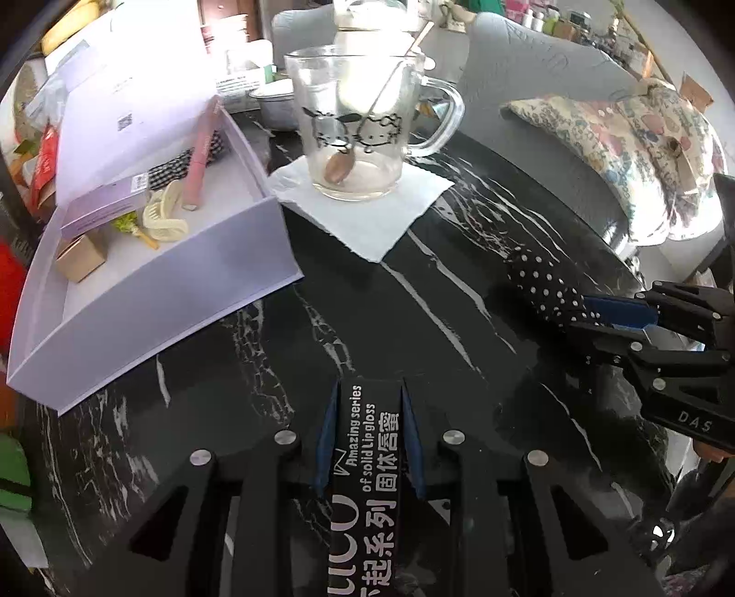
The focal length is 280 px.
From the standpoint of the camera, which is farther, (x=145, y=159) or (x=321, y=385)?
(x=145, y=159)

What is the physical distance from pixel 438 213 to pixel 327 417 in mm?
161

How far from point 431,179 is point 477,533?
23.2 centimetres

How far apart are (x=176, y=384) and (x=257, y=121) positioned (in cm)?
34.6

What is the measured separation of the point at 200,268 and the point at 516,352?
166 mm

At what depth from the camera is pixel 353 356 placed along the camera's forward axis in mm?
136

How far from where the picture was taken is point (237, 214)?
0.106 meters

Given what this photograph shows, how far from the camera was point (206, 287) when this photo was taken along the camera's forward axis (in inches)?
4.89

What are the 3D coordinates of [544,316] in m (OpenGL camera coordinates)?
(0.102, -0.003, -0.138)

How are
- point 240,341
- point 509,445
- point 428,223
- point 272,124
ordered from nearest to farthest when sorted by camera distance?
1. point 509,445
2. point 240,341
3. point 428,223
4. point 272,124

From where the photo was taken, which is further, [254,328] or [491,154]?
[491,154]

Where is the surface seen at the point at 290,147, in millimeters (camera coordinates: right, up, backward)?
(-76, 165, -245)

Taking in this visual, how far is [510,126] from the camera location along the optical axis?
333mm

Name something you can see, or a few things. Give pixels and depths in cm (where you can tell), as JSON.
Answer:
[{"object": "pink tube", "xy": [202, 156], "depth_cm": 18.4}, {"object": "floral cushion", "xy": [611, 133]}, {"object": "black marble table", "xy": [414, 294], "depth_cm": 15.5}, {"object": "open lilac box", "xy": [152, 285], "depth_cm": 10.2}, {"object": "white napkin", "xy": [368, 211], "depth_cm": 18.6}, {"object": "glass Hello Kitty mug", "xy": [359, 129]}]

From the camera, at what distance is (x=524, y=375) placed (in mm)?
131

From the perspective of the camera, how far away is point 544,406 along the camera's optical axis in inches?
4.78

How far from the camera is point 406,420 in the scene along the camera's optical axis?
92 millimetres

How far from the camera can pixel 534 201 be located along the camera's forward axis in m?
0.210
